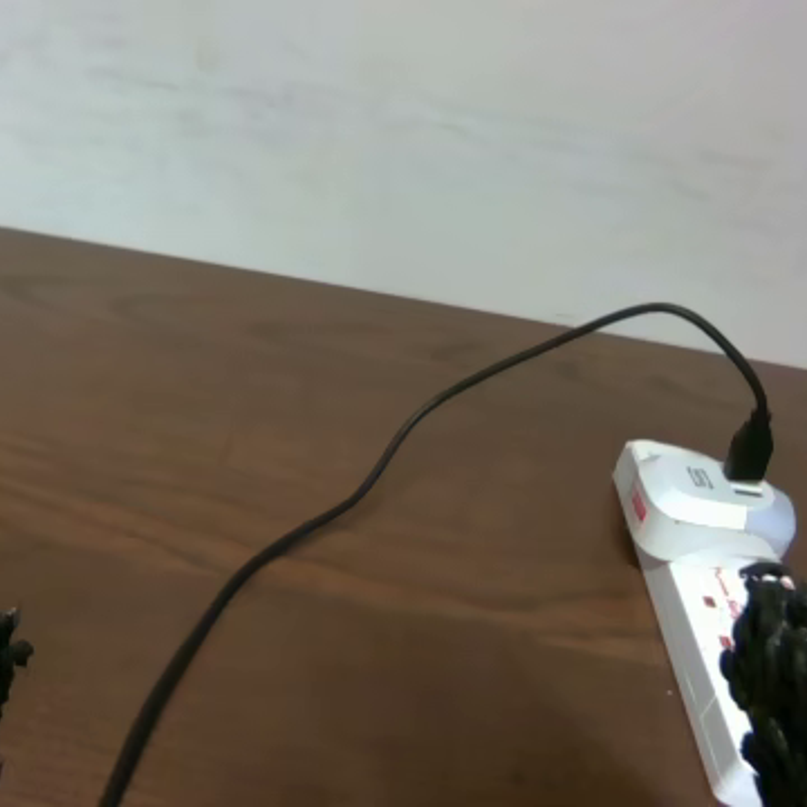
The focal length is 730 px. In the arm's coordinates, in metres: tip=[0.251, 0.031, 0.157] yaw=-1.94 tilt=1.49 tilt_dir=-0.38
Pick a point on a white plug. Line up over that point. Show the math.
White plug: at (709, 525)
Going straight down, the gripper lands: below the picture
Gap right in the picture ≈ 0.167 m
Gap up in the picture ≈ 0.185 m
Picture right, in the arm's axes = (cos(yaw), sin(yaw)) = (cos(-1.94), sin(-1.94)) = (-0.361, -0.933)
Picture up, in the arm's axes = (-sin(yaw), cos(yaw)) = (0.933, -0.361)
Move = gap right * picture right + gap up * picture up = 0.167 * (-0.361, -0.933) + 0.185 * (0.933, -0.361) = (0.112, -0.223) m
Target = tip + move = (0.251, 0.031) + (0.112, -0.223) = (0.363, -0.192) m
Distance to move = sqrt(0.112^2 + (-0.223)^2) = 0.250 m
Lined up to begin with (within 0.02 m)? 0.250 >= 0.02, so no
